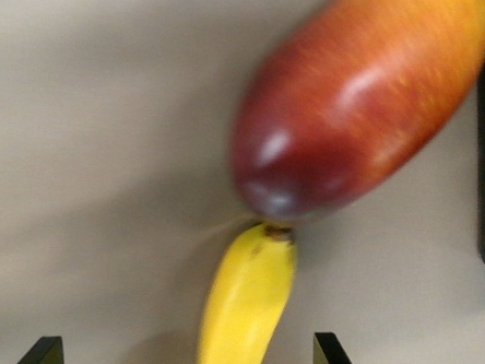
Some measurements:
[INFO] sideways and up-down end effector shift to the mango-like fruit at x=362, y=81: 2.3 inches right, 3.9 inches up
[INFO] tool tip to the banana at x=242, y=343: 2.2 inches
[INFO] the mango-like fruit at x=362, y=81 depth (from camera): 5.5 inches
